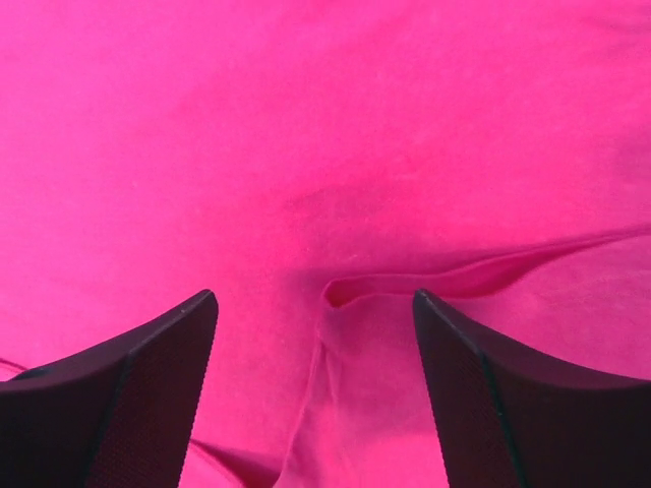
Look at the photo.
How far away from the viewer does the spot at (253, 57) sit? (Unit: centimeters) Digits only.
19.0
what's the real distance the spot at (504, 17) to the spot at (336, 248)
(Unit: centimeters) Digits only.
11.9
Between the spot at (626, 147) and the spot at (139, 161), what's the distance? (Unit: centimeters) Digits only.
22.3
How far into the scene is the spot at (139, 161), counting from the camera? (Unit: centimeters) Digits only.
21.0
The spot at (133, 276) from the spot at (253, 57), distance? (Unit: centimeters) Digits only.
13.0
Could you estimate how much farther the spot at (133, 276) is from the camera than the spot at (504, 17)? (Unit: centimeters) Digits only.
5.6
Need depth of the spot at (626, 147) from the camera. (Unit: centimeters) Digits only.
15.4
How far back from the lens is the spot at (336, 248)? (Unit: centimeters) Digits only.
18.6
